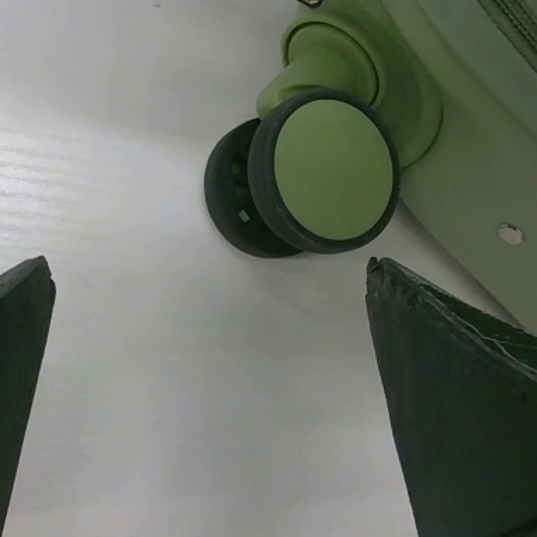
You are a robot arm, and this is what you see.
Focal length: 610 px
Can you estimate how wide the caster wheel near [318, 205] actually is?
6.8 centimetres
From the camera, how far is the caster wheel near [318, 205]?
19.2 centimetres
